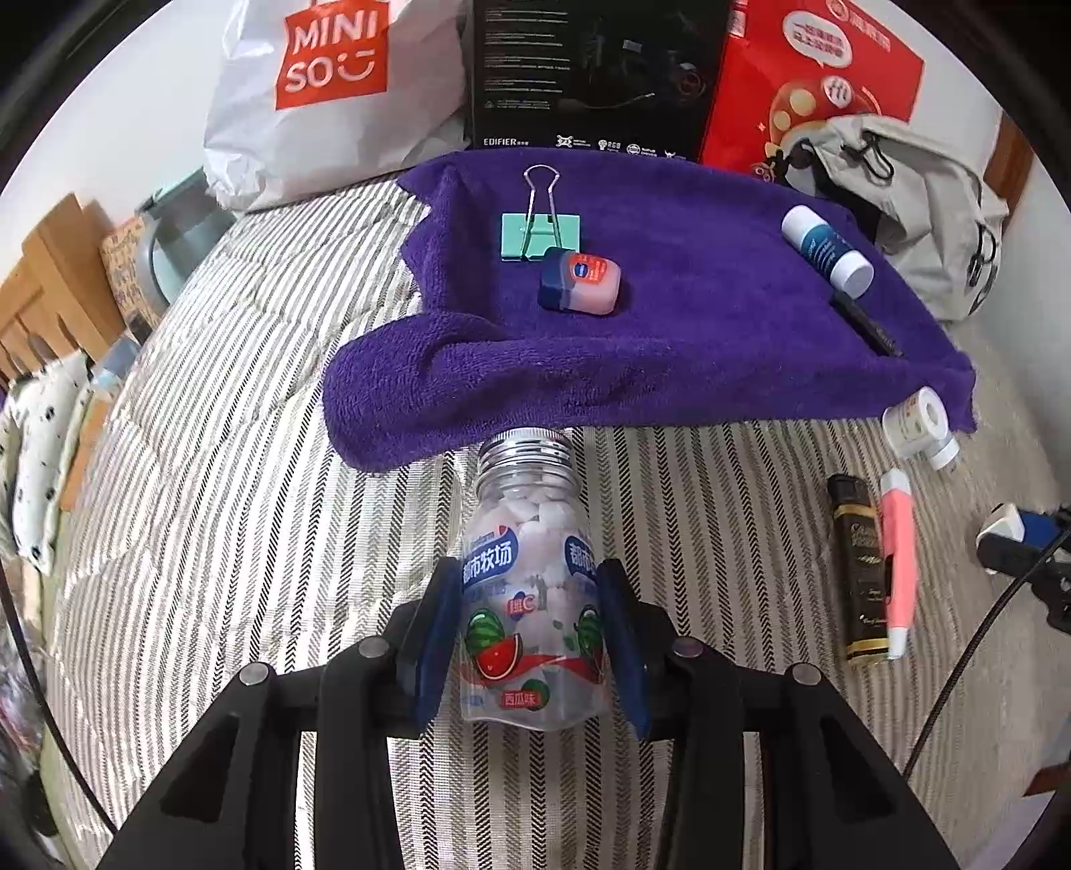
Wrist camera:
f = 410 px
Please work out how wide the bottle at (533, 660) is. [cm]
3.2 cm.
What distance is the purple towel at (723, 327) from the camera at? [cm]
18.2 cm.
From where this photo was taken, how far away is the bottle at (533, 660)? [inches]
3.2 in.
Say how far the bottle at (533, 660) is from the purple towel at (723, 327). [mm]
178 mm.
